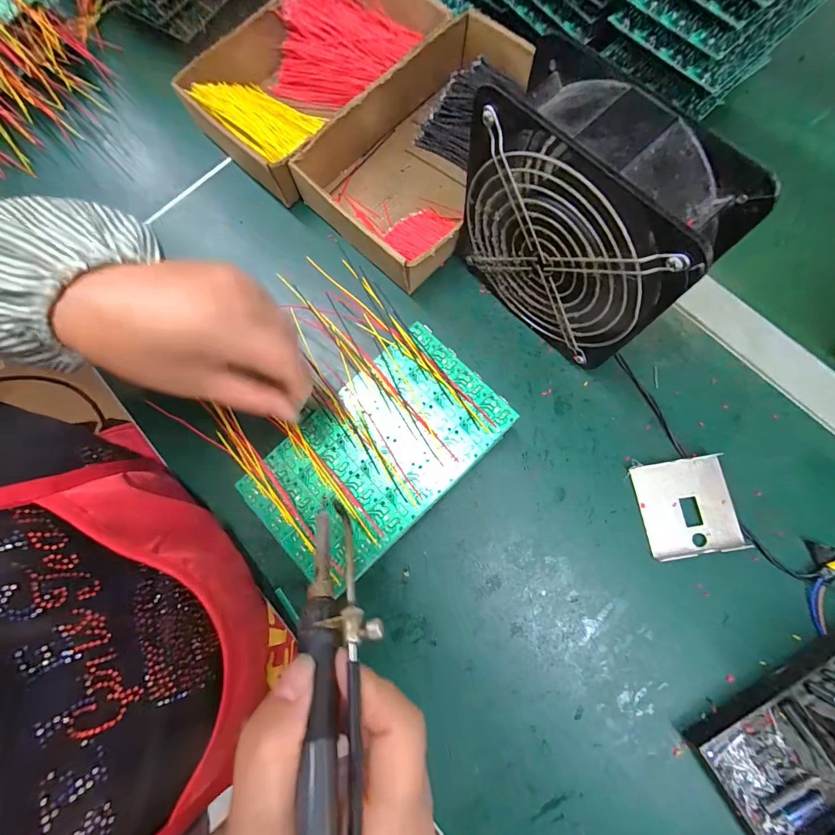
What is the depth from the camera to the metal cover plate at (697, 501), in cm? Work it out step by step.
Edge pixels: (677, 459), (704, 554)
Physical size parallel to the image plane ≈ 7.4 cm
Size in pixels = √((704 - 677)² + (554 - 459)²) = 99 px
Focal length ≈ 380 px
Distance = focal length × physical size / size in pixels = 380 × 7.4 / 99 = 28.4 cm
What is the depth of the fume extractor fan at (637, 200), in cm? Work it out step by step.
Edge pixels: (482, 86), (685, 292)
Physical size parallel to the image plane ≈ 19.4 cm
Size in pixels = √((685 - 482)² + (292 - 86)²) = 289 px
Distance = focal length × physical size / size in pixels = 380 × 19.4 / 289 = 25.5 cm
